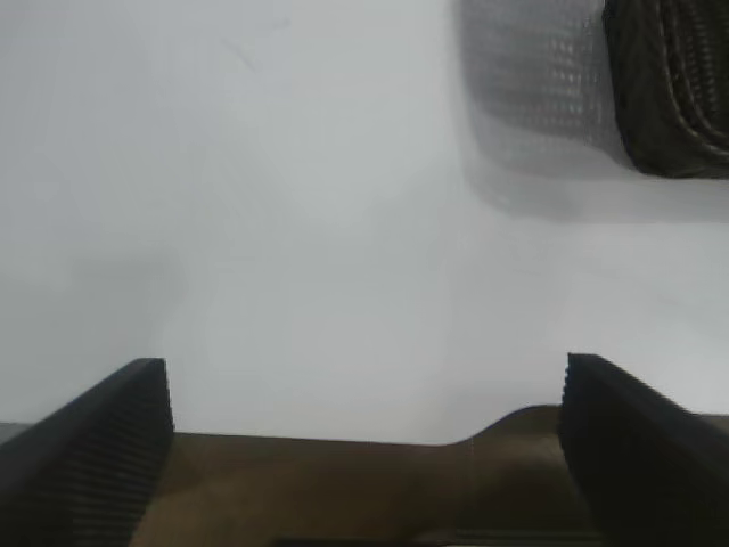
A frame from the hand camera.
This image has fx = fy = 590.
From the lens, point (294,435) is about 31.4 cm away.
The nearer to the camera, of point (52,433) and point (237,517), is point (52,433).
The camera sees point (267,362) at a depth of 32.2 cm.
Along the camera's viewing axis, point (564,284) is 34.5 cm out.
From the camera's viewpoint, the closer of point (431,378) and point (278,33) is point (431,378).
